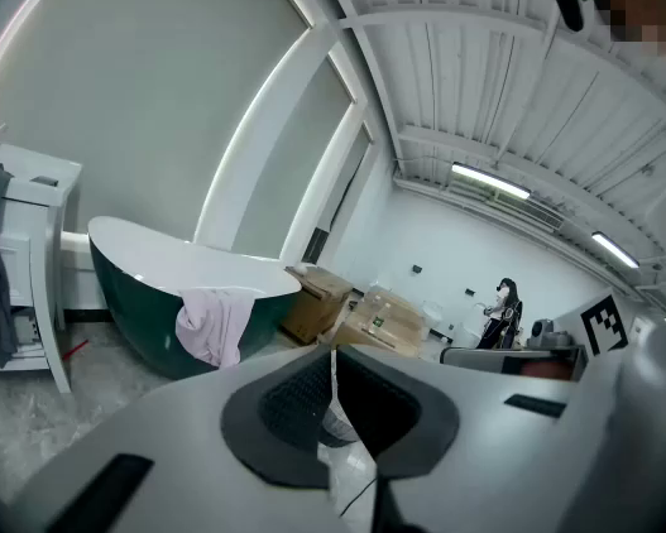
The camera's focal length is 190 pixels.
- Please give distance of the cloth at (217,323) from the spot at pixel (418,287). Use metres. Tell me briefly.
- About 3.66 meters.
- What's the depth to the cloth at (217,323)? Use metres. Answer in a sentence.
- I'd estimate 0.57 meters.
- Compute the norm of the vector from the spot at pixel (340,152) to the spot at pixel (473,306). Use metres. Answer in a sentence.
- That's roughly 3.44 meters.
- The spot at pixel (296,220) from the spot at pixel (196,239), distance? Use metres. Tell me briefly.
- About 1.07 meters apart.
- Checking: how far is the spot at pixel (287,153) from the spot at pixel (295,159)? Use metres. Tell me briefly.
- Looks like 0.12 meters.
